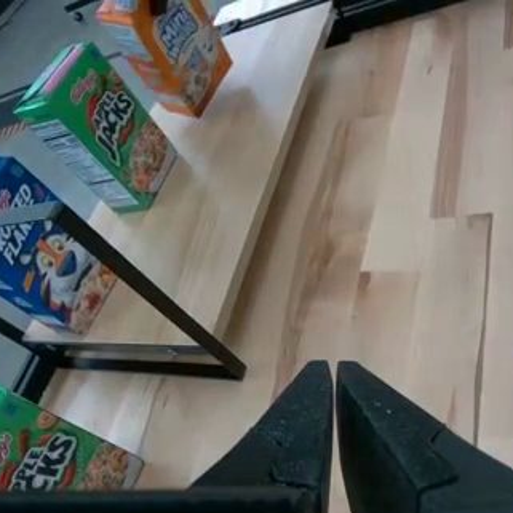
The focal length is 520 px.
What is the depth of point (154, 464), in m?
0.356
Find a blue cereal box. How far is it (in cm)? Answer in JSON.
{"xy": [23, 258], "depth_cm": 34.9}
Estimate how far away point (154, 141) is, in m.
0.458
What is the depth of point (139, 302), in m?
0.388
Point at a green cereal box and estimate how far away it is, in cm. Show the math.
Pixel: (80, 109)
Edge pixels: (46, 71), (160, 187)
Apparent span = √((160 - 46)² + (187 - 71)²) = 163 px
True span ≈ 12.5 cm
Distance = focal length × true span / apparent span = 520 × 12.5 / 163 = 39.9 cm
